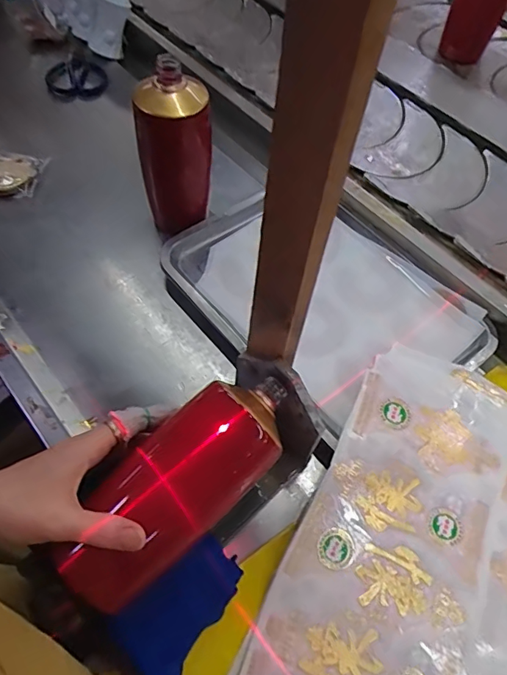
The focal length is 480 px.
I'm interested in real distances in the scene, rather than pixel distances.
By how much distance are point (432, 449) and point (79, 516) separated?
33.1 centimetres

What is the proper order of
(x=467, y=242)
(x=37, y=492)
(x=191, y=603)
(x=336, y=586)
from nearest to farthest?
(x=37, y=492), (x=191, y=603), (x=336, y=586), (x=467, y=242)

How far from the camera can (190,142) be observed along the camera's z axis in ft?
1.758

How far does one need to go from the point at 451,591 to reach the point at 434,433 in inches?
5.53

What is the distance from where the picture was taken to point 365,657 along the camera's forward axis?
1.276 feet

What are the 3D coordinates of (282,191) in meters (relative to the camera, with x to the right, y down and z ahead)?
(0.017, -0.084, 0.275)

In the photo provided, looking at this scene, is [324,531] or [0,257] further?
[0,257]

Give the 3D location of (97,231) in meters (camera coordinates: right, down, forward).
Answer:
(-0.217, -0.148, 0.676)

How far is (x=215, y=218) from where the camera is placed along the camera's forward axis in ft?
1.966

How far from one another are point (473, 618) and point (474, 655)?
0.088 ft

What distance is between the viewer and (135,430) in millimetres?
376

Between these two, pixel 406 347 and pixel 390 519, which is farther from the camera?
pixel 406 347

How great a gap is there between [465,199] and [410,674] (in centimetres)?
54.8

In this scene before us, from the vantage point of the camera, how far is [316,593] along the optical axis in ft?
1.346

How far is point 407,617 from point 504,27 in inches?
37.45

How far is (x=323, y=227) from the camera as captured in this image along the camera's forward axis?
0.280 meters

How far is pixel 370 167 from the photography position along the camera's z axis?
674 millimetres

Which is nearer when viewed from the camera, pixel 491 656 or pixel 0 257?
pixel 491 656

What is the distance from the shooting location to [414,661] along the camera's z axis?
0.388m

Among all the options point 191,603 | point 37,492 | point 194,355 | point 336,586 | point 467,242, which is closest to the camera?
point 37,492

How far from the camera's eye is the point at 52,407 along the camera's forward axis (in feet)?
1.602

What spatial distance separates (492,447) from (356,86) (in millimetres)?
407

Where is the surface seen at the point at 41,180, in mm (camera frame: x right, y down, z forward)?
(-286, -212, 653)
